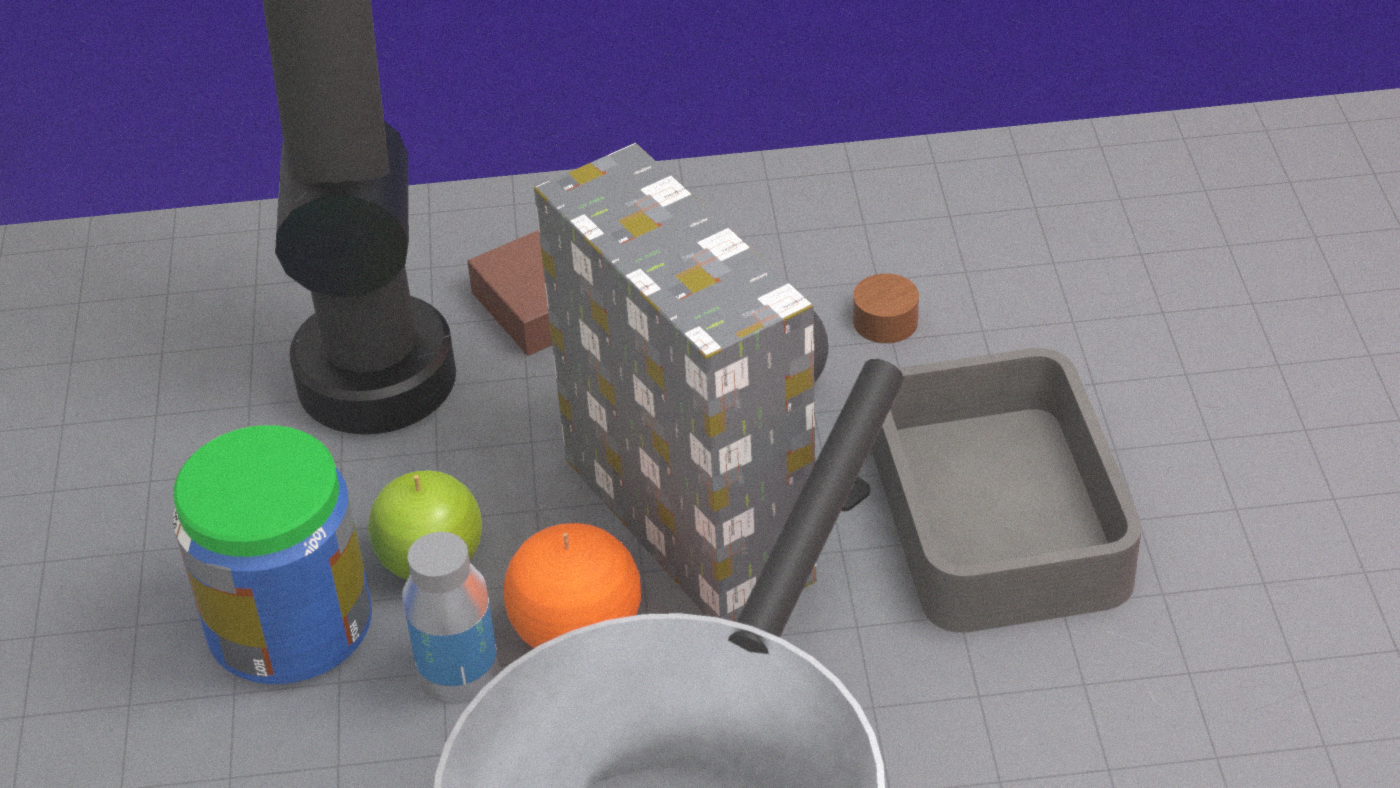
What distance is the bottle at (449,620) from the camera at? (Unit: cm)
117cm
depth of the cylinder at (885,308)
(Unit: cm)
139cm
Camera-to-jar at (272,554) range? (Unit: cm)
117cm
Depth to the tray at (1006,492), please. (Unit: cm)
131cm
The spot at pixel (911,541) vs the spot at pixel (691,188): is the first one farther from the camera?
no
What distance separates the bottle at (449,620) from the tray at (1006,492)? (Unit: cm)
33cm
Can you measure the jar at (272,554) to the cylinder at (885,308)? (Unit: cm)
42cm
